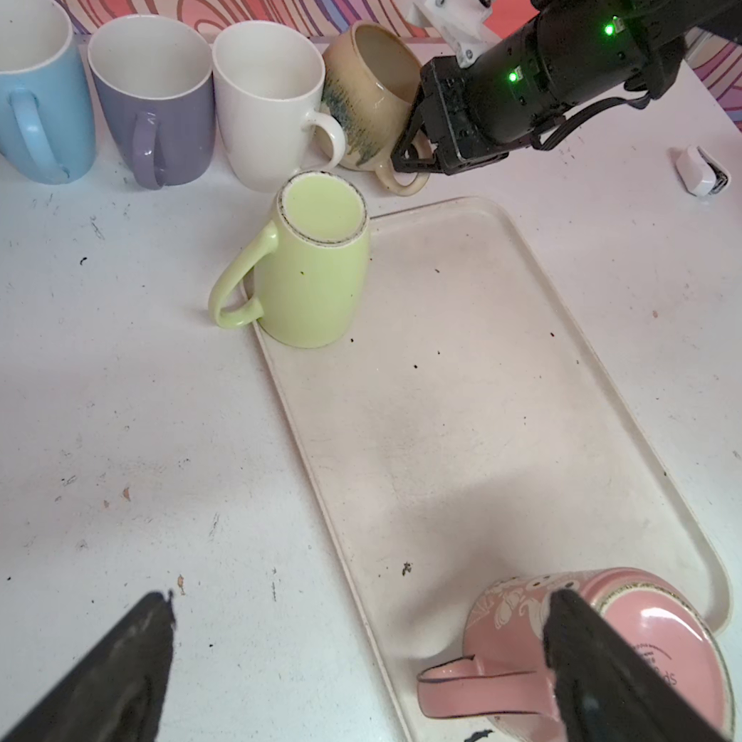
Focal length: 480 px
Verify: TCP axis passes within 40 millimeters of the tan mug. no
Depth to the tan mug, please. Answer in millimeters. about 371 millimeters
